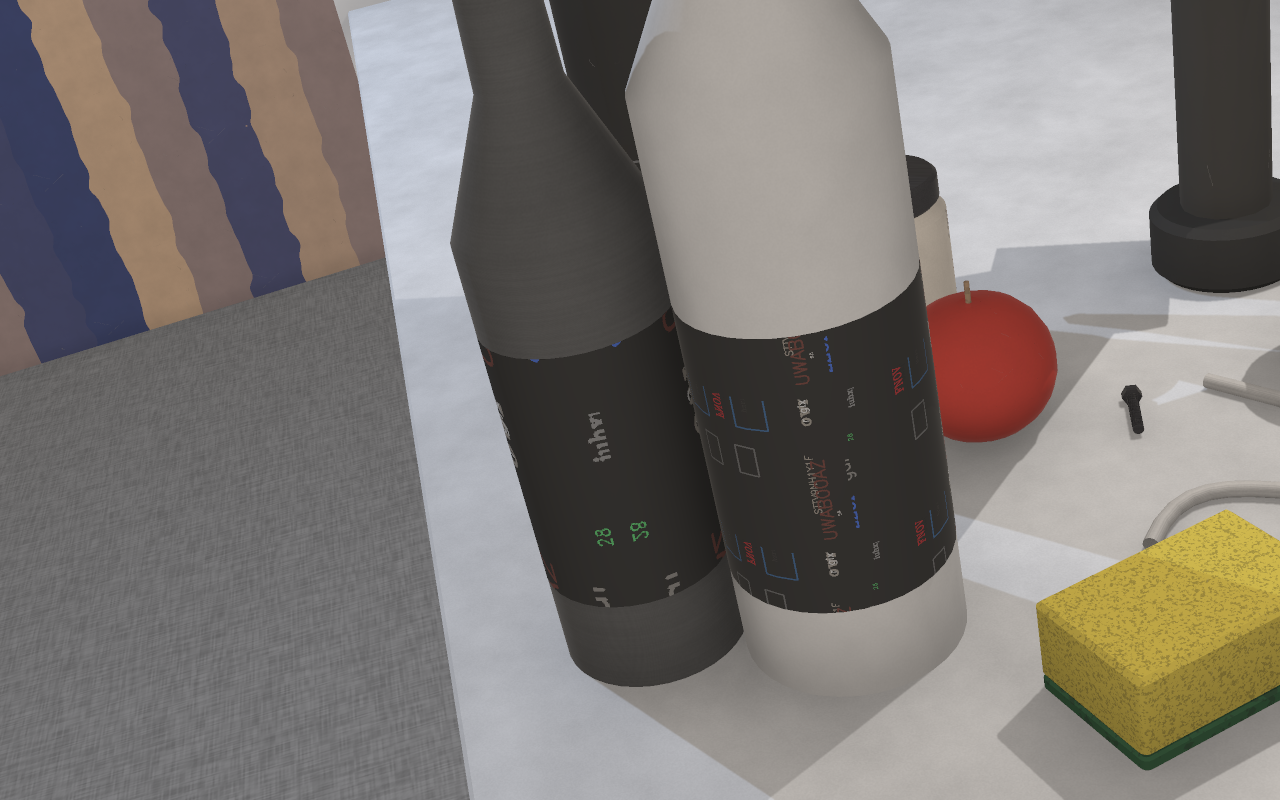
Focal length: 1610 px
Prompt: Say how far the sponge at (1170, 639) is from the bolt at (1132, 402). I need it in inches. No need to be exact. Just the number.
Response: 8

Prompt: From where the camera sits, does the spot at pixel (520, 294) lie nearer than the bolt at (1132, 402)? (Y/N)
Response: Y

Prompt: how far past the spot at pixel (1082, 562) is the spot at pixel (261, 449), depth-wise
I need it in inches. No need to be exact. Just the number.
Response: 87

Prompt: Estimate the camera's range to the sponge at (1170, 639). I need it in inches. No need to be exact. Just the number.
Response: 21

